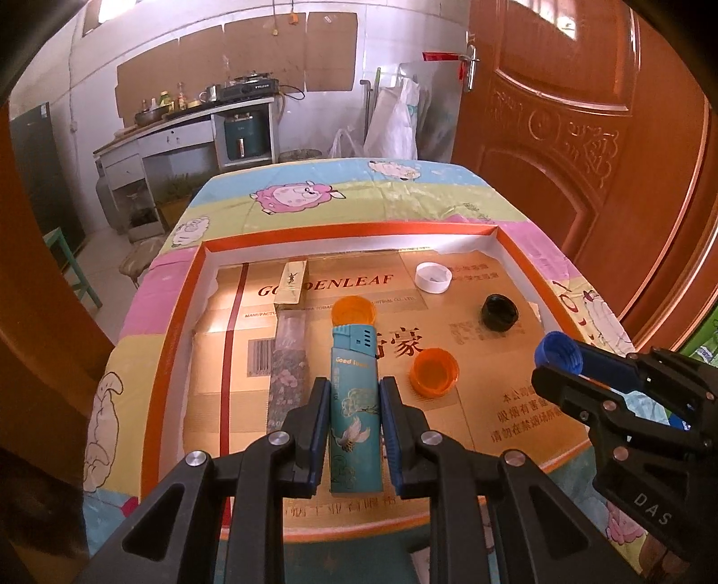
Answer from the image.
I need to know if pixel column 491, row 348 is closer than 8.4 cm to the camera. Return JSON.
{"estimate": false}
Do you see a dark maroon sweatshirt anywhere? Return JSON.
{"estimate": false}
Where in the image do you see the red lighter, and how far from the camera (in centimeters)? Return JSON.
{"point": null, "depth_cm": null}
Any lighter in view? Return JSON.
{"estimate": true}
Is pixel column 342, row 89 farther from the camera than pixel column 422, row 383? Return JSON.
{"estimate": true}
Which has the larger depth value, pixel column 291, row 188 or the tray located at column 180, row 315? Return JSON.
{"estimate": "pixel column 291, row 188"}
